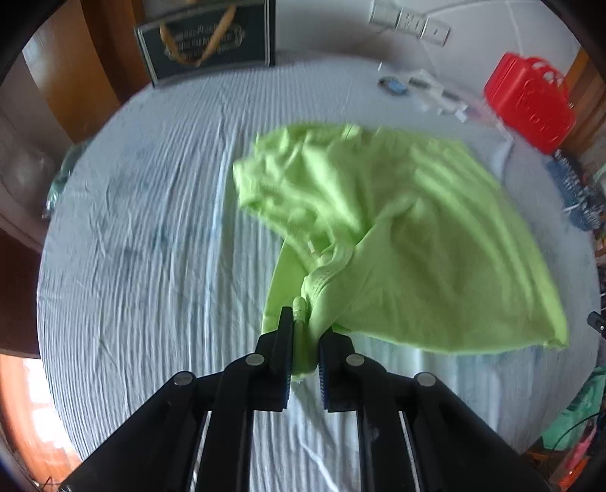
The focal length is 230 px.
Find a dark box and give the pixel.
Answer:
[204,38]

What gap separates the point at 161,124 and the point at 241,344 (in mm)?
369

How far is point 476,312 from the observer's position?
0.196 m

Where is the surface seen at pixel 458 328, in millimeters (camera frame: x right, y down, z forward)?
(161, 78, 188)

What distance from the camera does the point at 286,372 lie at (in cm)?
7.2

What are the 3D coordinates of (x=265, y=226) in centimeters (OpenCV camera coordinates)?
(-3.7, -2.6, 23.6)

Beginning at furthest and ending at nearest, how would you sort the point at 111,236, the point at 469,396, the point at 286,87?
the point at 286,87 > the point at 111,236 > the point at 469,396

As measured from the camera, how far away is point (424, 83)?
0.404 meters

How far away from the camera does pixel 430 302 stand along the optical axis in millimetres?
194

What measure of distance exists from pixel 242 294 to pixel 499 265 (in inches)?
12.17

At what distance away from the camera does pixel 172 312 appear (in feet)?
0.648

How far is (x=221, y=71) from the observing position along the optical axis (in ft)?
1.192

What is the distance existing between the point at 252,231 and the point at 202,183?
9.5cm

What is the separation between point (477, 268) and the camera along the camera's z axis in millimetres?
218

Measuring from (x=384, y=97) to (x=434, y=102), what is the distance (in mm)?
142

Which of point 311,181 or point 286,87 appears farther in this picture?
point 286,87

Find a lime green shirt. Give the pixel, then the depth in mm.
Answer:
(416,235), 220 mm

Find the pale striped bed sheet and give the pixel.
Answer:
(151, 246)

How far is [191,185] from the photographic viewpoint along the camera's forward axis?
0.829 feet
